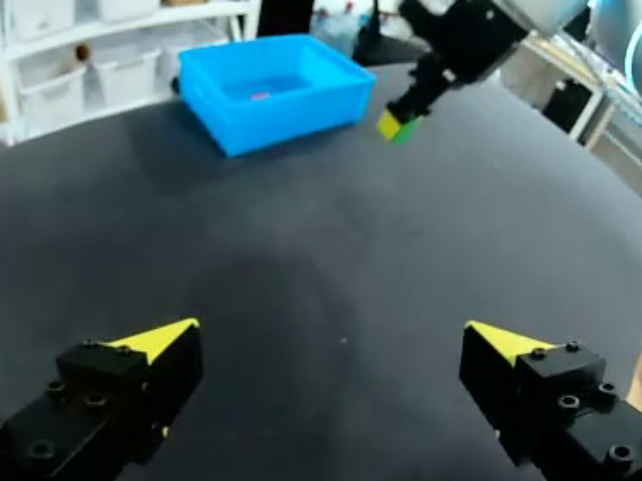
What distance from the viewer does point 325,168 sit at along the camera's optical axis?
42.2 cm

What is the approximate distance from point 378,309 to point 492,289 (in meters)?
0.138

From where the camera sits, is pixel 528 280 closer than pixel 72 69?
Yes

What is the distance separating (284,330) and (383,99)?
1.468ft

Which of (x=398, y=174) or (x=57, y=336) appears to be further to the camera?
(x=398, y=174)

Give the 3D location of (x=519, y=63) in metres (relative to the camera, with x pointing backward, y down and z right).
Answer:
(-2.507, -1.488, 1.740)

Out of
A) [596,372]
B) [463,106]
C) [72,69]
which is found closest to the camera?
[596,372]

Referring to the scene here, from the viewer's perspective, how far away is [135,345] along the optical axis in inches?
3.40

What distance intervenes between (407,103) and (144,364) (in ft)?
1.021

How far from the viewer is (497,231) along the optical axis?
415 mm

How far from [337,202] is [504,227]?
0.224 metres

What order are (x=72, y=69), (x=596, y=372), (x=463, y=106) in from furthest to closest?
(x=72, y=69)
(x=463, y=106)
(x=596, y=372)

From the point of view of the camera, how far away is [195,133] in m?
0.417

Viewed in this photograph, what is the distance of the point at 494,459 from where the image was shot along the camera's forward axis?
235 millimetres

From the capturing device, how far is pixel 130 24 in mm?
1041

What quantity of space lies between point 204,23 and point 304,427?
72.66 inches

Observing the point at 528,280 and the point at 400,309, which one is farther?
the point at 528,280

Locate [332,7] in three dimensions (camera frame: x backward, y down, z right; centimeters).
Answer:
(-209.8, -158.8, 6.8)

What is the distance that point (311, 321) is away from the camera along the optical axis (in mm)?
294

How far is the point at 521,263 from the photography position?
1.267 feet

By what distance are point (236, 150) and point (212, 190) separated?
0.067 metres

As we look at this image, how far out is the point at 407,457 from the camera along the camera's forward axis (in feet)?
0.762

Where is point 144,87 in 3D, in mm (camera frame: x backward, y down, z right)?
(-1333, -641, -781)
